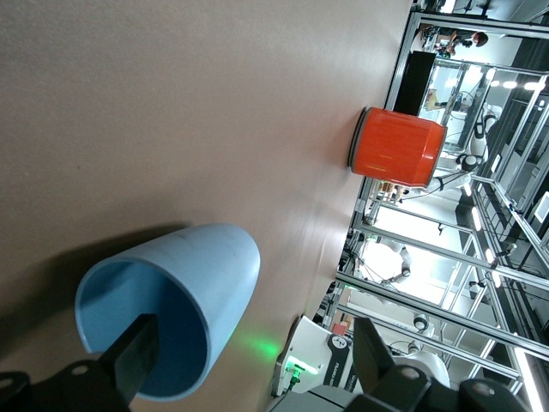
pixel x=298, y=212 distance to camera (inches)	21
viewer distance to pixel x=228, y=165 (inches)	11
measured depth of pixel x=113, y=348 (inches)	5
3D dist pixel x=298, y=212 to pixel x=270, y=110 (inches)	10
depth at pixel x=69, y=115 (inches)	5
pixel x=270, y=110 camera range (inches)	13
